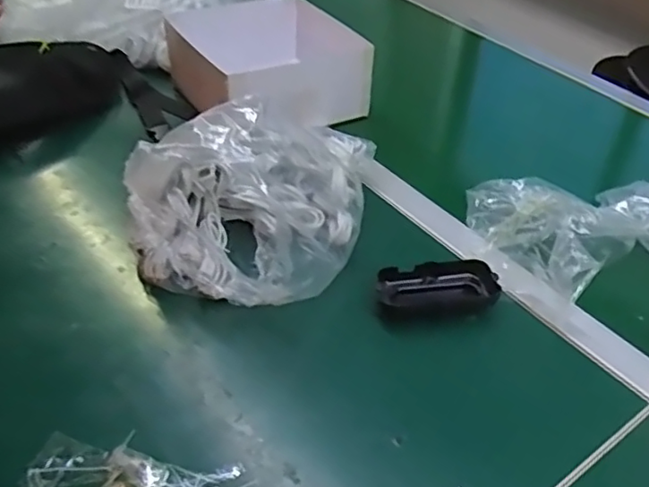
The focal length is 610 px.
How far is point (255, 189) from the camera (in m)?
0.557
